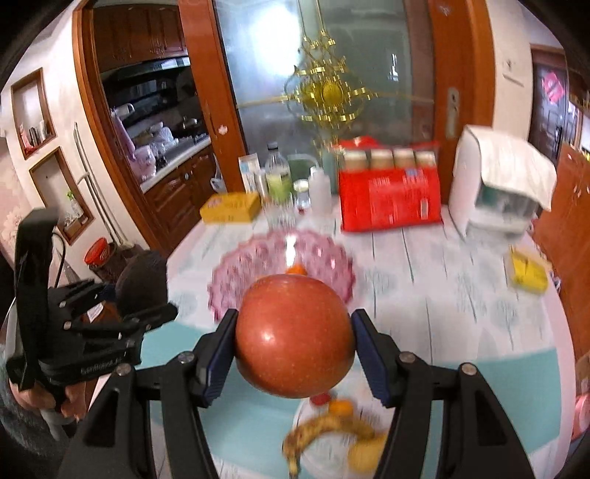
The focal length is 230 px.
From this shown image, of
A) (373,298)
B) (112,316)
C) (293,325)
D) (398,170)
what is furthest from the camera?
(112,316)

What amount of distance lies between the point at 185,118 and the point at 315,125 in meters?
1.826

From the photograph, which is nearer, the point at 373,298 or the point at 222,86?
the point at 373,298

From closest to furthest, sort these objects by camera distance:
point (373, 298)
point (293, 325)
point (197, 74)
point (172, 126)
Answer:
point (293, 325) < point (373, 298) < point (197, 74) < point (172, 126)

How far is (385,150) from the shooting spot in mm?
473

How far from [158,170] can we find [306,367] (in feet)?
5.299

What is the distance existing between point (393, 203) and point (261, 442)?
1.850 feet

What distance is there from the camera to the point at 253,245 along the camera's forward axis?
1.643ft

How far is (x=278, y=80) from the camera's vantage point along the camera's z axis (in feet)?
1.713

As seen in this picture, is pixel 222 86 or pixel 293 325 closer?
pixel 293 325

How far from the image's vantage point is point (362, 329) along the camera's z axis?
0.097 m

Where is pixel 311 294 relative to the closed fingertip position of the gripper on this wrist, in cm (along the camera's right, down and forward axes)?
(0.6, -1.8, -3.0)

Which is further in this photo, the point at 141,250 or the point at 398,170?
the point at 141,250

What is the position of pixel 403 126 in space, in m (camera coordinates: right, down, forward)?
(0.317, -0.375, 0.532)

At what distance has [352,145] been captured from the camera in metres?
0.488

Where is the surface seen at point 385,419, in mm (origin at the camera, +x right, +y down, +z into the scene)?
(138, 255, 257)

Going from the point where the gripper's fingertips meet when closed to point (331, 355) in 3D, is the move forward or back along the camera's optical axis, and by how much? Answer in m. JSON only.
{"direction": "back", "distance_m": 0.040}

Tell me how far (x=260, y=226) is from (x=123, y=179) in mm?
928

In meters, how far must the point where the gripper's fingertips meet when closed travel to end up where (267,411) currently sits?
0.276

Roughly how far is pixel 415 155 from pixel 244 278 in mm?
510

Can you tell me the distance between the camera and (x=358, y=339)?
0.327ft

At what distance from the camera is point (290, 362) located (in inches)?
3.33

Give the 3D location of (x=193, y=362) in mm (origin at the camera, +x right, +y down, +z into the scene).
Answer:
(-39, 41, 72)

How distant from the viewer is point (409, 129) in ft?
1.748

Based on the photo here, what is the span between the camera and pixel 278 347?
8.6 centimetres

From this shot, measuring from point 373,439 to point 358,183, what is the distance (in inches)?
19.44

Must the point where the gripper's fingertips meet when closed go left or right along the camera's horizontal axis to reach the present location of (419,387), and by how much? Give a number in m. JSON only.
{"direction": "right", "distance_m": 0.041}
